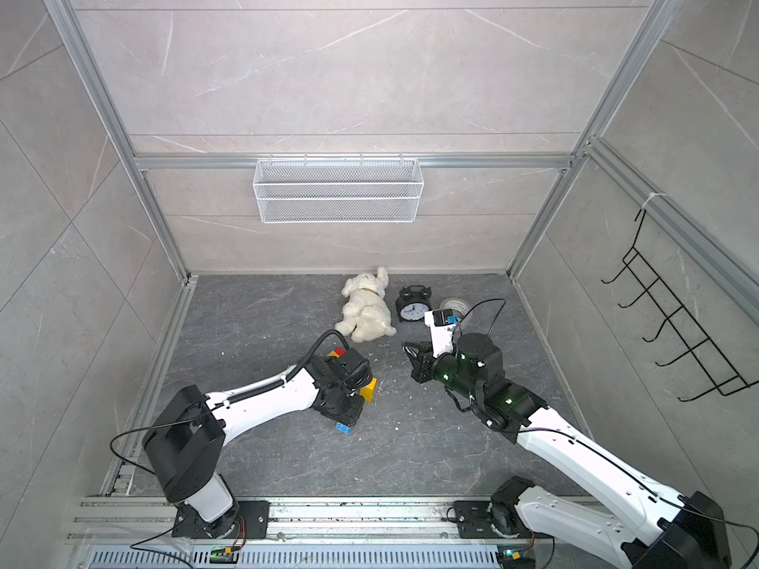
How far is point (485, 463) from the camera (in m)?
0.83
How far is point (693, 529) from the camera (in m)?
0.43
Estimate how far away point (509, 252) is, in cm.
121.7
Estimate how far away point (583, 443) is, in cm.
48.6
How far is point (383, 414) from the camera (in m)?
0.91
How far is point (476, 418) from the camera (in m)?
0.90
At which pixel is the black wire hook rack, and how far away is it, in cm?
(634, 260), 77.6 cm
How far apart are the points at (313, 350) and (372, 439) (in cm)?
37.4
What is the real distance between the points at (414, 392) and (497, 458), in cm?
24.5
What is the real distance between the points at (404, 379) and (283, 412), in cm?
50.9
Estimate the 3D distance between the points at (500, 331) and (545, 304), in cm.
18.1
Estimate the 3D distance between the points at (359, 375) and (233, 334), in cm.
53.5
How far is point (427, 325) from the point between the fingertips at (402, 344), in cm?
9.8
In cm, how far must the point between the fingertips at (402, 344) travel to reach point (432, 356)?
10.5
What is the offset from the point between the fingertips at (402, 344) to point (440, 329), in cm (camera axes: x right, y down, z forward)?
5.4, -3.9, -9.9
